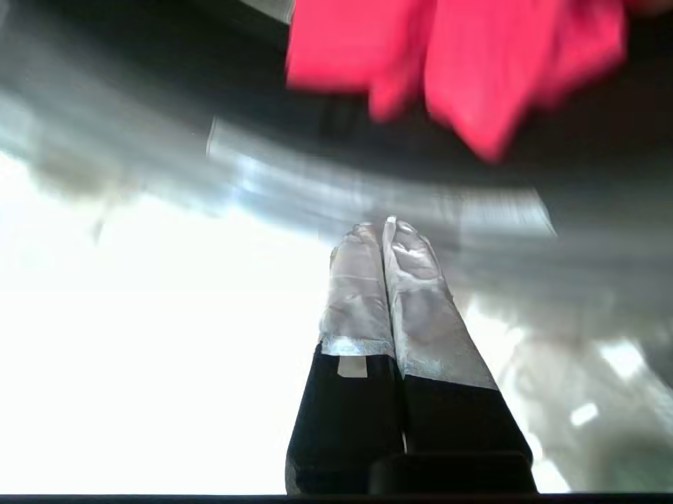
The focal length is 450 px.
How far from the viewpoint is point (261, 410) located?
60.7 cm

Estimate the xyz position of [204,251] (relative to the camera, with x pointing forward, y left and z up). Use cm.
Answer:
(66.9, 19.5, 0.1)

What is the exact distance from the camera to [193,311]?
2.135ft

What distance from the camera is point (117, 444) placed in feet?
2.039

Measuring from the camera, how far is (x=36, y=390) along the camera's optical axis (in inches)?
25.79

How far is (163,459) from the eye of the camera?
0.609 meters

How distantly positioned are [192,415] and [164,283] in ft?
0.631

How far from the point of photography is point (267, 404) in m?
0.608

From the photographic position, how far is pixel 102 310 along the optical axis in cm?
67.0

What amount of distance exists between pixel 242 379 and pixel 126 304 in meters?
0.210

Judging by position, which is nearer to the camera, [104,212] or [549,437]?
[549,437]

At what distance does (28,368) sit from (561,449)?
0.742 m

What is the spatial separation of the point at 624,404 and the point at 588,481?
104 mm

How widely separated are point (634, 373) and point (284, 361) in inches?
17.71

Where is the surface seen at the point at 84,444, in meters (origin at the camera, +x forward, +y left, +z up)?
(0.628, 0.350, -0.268)

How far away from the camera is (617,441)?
1.782ft

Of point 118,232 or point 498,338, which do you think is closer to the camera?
point 498,338

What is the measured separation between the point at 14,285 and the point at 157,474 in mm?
368

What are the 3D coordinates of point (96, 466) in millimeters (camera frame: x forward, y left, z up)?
(618, 329, -294)

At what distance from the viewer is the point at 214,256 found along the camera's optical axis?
2.184 feet

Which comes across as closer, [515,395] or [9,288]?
[515,395]
